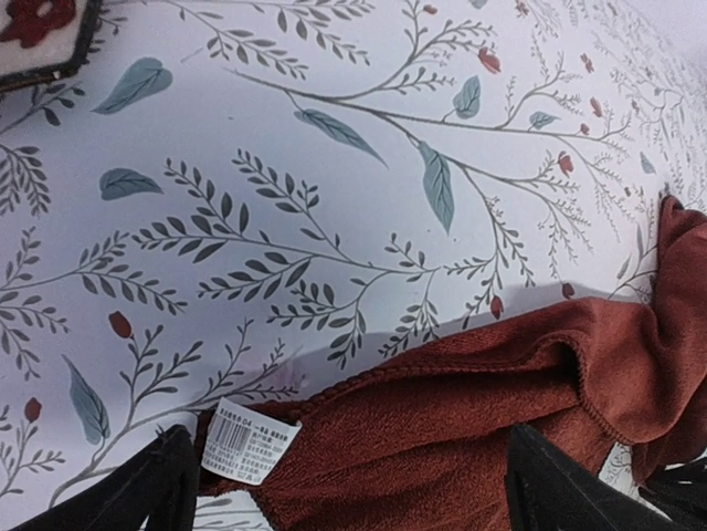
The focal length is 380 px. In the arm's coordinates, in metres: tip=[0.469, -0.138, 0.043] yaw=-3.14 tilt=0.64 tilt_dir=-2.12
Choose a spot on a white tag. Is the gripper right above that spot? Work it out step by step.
White tag: at (246, 441)
Going straight down, the gripper lands at: (322, 420)
Offset right in the picture ~ -0.027 m
Offset up in the picture ~ -0.003 m
Picture right, in the arm's axes = (cos(yaw), sin(yaw)) = (cos(-3.14), sin(-3.14)) = (-1.000, -0.002)
Picture up, in the arm's axes = (-sin(yaw), cos(yaw)) = (0.002, -1.000)
Move = offset right * picture right + offset up * picture up = -0.027 * (-1.000, -0.002) + (-0.003) * (0.002, -1.000) = (0.027, 0.003) m
New position = tip + move = (0.469, -0.138) + (0.027, 0.003) = (0.496, -0.135) m
Length of the move = sqrt(0.027**2 + 0.003**2) = 0.027 m
Lined up (within 0.02 m)? 0.027 >= 0.02, so no
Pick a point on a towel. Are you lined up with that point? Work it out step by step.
Towel: at (401, 445)
Going straight down, the gripper lands at: (322, 420)
Offset right in the picture ~ 0.029 m
Offset up in the picture ~ -0.013 m
Picture right, in the arm's axes = (cos(yaw), sin(yaw)) = (cos(-3.14), sin(-3.14)) = (-1.000, -0.002)
Picture up, in the arm's axes = (-sin(yaw), cos(yaw)) = (0.002, -1.000)
Move = offset right * picture right + offset up * picture up = 0.029 * (-1.000, -0.002) + (-0.013) * (0.002, -1.000) = (-0.029, 0.013) m
New position = tip + move = (0.469, -0.138) + (-0.029, 0.013) = (0.440, -0.125) m
Length of the move = sqrt((-0.029)**2 + 0.013**2) = 0.032 m
Lined up (within 0.02 m)? 0.032 >= 0.02, so no
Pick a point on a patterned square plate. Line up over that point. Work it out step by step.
Patterned square plate: at (50, 50)
Going straight down, the gripper lands at: (322, 420)
Offset right in the picture ~ -0.104 m
Offset up in the picture ~ 0.125 m
Picture right, in the arm's axes = (cos(yaw), sin(yaw)) = (cos(-3.14), sin(-3.14)) = (-1.000, -0.002)
Picture up, in the arm's axes = (-sin(yaw), cos(yaw)) = (0.002, -1.000)
Move = offset right * picture right + offset up * picture up = -0.104 * (-1.000, -0.002) + 0.125 * (0.002, -1.000) = (0.104, -0.125) m
New position = tip + move = (0.469, -0.138) + (0.104, -0.125) = (0.573, -0.263) m
Length of the move = sqrt(0.104**2 + (-0.125)**2) = 0.163 m
Lined up before the move (within 0.02 m)? 0.163 >= 0.02, so no
